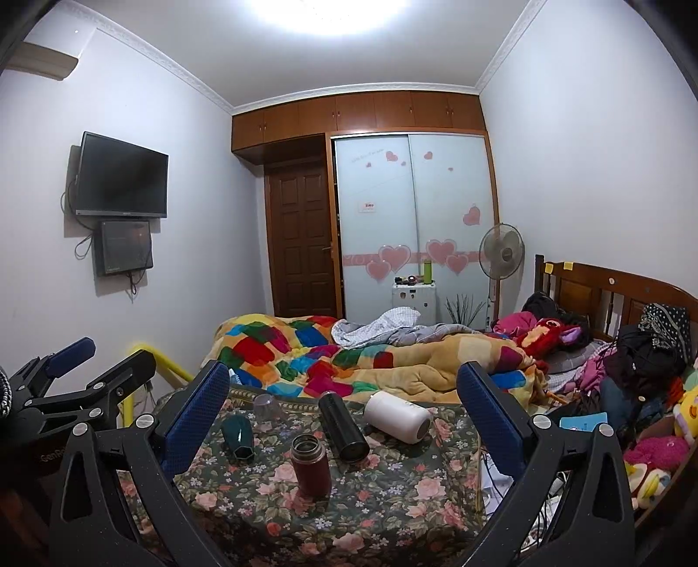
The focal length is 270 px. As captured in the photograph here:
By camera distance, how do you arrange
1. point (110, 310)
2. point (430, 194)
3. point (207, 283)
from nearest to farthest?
point (110, 310)
point (207, 283)
point (430, 194)

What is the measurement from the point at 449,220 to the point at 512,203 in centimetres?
60.9

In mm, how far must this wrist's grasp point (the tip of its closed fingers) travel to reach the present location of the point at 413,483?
420

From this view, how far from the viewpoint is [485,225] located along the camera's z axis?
2154 millimetres

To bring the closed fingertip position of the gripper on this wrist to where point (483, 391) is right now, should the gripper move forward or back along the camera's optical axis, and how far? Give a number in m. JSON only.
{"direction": "back", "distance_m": 0.034}

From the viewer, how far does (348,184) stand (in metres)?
2.296

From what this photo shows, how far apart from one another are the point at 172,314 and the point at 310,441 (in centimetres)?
162.3

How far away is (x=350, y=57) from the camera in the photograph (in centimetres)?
154.9

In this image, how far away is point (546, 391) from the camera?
748 millimetres

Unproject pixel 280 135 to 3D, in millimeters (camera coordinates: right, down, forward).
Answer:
(-576, -1466, 2245)

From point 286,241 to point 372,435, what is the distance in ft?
9.085

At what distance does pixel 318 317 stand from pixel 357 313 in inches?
40.60

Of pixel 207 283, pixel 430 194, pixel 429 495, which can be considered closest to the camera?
pixel 429 495

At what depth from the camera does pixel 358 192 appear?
2296 millimetres

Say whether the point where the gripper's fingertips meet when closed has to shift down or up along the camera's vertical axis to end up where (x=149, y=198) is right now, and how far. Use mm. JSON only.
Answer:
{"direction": "up", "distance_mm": 574}

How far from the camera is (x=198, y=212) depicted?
1885 mm

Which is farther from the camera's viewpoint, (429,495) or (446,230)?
(446,230)

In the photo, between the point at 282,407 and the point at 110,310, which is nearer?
the point at 282,407

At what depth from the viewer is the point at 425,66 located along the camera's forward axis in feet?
5.364

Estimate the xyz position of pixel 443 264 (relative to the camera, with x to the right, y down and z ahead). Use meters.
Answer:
(0.918, -0.209, 2.273)

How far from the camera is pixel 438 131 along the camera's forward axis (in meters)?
2.044

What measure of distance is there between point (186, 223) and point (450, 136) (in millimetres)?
2370

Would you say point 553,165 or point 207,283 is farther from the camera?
point 207,283

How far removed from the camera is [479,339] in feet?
2.805

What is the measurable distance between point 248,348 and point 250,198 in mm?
2290

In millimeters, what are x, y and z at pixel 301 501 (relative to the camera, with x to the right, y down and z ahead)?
(-67, 369, 357)

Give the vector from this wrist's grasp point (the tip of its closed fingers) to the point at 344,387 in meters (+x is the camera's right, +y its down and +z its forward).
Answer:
(0.014, 0.307, 0.761)
